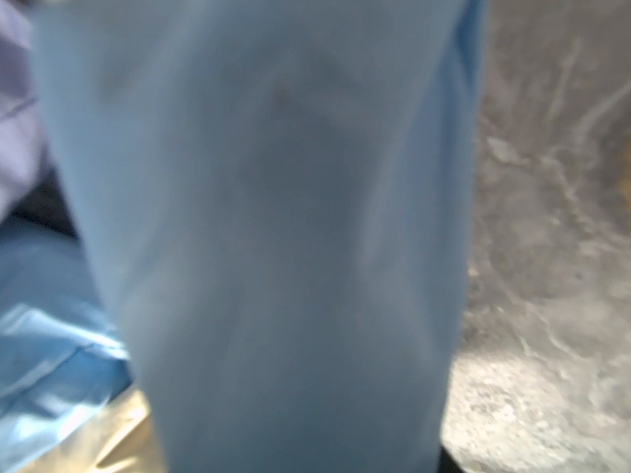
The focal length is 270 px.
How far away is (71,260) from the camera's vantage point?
7.9 cm

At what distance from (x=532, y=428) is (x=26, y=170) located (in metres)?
0.188

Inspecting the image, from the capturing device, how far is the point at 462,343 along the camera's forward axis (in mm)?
90

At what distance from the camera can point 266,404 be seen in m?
0.069

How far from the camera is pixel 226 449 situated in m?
0.068

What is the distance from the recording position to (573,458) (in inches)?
4.14

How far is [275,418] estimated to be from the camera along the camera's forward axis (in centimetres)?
6.7

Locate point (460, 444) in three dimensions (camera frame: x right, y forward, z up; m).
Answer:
(0.063, 0.115, -0.084)

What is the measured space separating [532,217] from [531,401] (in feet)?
0.234

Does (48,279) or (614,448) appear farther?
(614,448)

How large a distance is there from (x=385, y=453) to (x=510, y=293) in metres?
0.055

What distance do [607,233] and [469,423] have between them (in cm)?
8.5

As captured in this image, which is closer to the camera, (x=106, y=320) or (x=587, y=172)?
(x=587, y=172)

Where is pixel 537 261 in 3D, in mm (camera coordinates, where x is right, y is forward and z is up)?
(61, 72, -6)

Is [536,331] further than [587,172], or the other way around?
[536,331]

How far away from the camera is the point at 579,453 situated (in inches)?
4.06

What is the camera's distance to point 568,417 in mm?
96
